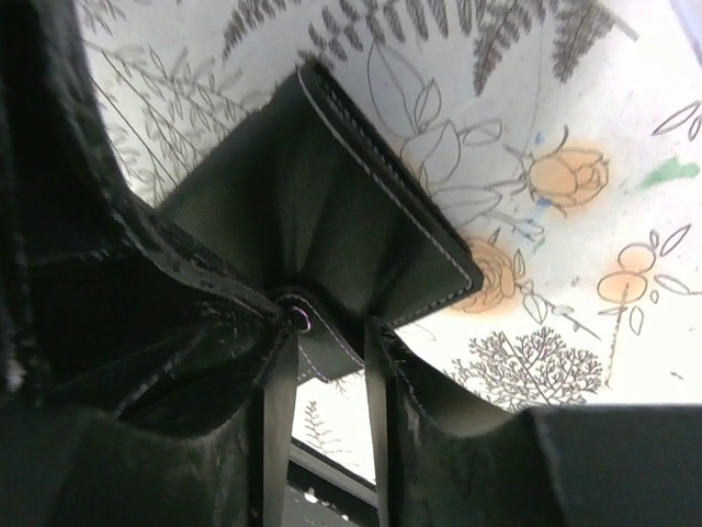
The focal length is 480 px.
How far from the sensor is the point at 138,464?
0.044m

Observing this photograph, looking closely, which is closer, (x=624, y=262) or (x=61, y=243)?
(x=61, y=243)

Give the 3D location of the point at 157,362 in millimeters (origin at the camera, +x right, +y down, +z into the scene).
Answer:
(-37, 19, 90)

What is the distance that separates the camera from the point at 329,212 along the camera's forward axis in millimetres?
130

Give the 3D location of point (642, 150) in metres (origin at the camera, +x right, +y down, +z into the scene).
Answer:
(0.072, -0.028, 0.119)

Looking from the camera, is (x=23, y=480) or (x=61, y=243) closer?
(x=23, y=480)

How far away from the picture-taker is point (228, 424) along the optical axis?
0.073 m

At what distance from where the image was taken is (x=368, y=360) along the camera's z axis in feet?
0.468

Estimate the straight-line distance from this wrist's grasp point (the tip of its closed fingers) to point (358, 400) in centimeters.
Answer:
5.3

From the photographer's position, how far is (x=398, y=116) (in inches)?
4.98

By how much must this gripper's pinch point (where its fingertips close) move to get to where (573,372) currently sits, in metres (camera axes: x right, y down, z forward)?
(0.080, 0.016, 0.010)

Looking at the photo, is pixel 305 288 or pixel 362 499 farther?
pixel 362 499

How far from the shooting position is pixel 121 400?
0.263 feet

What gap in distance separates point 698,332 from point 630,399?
0.032 metres

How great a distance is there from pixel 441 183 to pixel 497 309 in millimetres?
46

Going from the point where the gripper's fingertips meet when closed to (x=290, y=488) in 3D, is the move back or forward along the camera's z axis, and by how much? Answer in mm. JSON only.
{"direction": "forward", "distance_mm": 82}

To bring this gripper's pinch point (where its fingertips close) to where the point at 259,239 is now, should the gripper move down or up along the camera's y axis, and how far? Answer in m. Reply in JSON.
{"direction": "up", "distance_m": 0.027}

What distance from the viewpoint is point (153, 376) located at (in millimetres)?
87

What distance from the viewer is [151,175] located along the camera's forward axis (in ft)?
0.498

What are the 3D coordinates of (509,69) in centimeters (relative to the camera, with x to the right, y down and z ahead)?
(3.8, -4.6, 11.5)

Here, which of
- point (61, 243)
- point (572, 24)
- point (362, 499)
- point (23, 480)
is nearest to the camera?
point (23, 480)

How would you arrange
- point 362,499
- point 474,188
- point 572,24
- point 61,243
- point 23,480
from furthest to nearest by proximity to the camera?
point 362,499, point 474,188, point 572,24, point 61,243, point 23,480

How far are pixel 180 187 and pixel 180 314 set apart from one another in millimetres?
59

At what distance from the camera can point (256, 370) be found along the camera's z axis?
0.100 metres

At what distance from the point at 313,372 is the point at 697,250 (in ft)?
0.386
